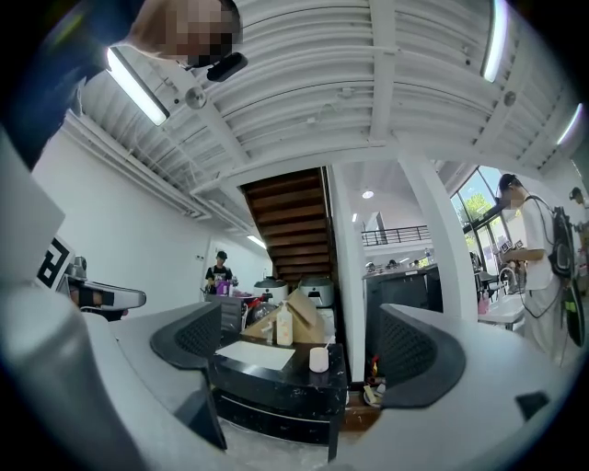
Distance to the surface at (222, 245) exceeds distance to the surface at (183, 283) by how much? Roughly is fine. 1.1 m
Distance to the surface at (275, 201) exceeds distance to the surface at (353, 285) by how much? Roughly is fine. 1.1 m
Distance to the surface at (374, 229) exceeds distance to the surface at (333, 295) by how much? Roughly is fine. 5.1 m
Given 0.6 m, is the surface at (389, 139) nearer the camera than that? nope
